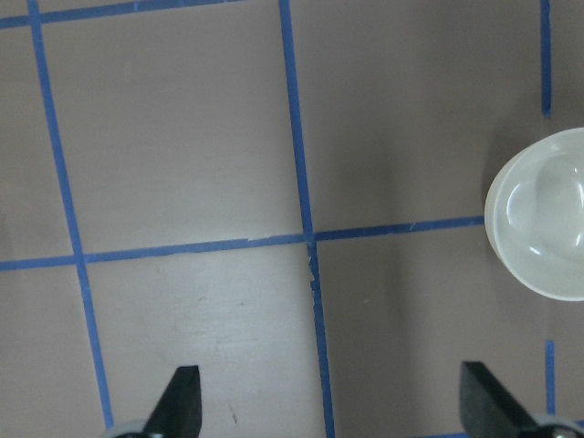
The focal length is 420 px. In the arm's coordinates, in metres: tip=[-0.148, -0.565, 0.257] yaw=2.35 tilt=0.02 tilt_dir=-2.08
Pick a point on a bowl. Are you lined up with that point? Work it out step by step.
Bowl: at (534, 205)
Going straight down, the gripper lands at: (310, 251)
Error right in the picture ≈ 0.225 m
Error up in the picture ≈ 0.042 m
Picture right, in the arm's axes = (cos(yaw), sin(yaw)) = (cos(2.35), sin(2.35)) = (-0.703, 0.711)
Picture up, in the arm's axes = (-sin(yaw), cos(yaw)) = (-0.711, -0.703)
Move = error right × picture right + error up × picture up = 0.225 × (-0.703, 0.711) + 0.042 × (-0.711, -0.703) = (-0.188, 0.130) m
Goal = tip + move = (-0.148, -0.565) + (-0.188, 0.130) = (-0.336, -0.435) m
Length of the move = √((-0.188)² + 0.130²) = 0.229 m
Lined up (within 0.02 m)? 0.229 ≥ 0.02, so no
